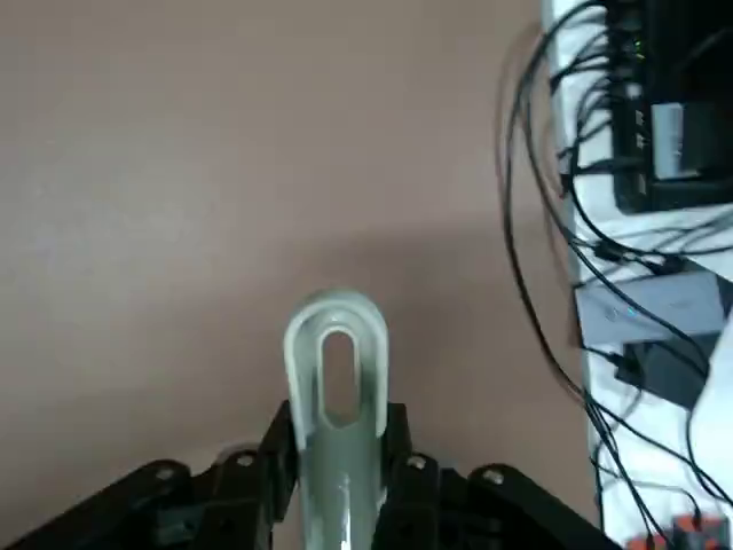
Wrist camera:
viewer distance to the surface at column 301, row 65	15.5 inches
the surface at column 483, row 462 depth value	18.3 inches
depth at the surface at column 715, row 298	17.7 inches
